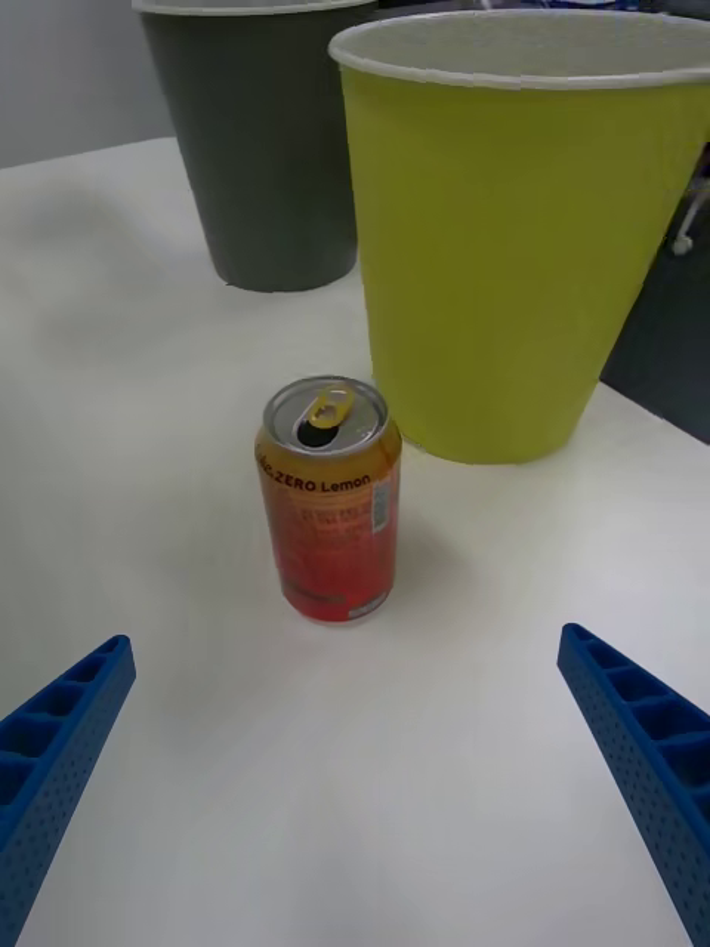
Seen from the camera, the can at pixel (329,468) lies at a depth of 237 millimetres.
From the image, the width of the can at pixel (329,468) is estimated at 60 millimetres.
